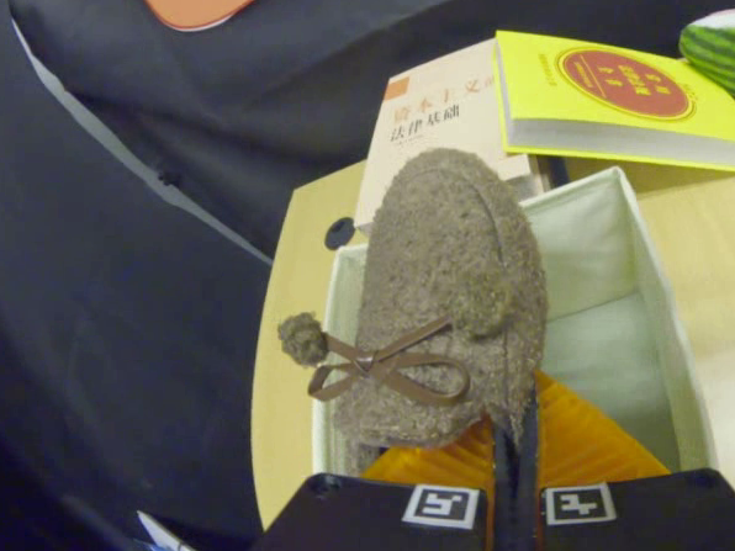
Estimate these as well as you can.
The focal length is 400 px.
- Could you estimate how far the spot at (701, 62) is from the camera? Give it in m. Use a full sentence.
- In this image, the depth of the spot at (701, 62) is roughly 0.250 m.
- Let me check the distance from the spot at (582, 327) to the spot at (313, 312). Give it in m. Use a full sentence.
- Measured point to point, the spot at (582, 327) and the spot at (313, 312) are 0.325 m apart.
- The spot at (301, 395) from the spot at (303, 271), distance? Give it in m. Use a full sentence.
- The vector from the spot at (301, 395) to the spot at (303, 271) has a length of 0.200 m.
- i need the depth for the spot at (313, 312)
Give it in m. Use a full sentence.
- The spot at (313, 312) is at a depth of 0.507 m.
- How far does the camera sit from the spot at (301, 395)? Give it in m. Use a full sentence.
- The distance from the camera to the spot at (301, 395) is 0.451 m.
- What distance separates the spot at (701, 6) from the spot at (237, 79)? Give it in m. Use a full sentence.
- Measured point to point, the spot at (701, 6) and the spot at (237, 79) are 0.768 m apart.
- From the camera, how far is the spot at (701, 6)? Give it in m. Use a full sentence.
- The distance between the lens and the spot at (701, 6) is 0.292 m.
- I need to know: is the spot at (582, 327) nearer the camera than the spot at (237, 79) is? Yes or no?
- yes
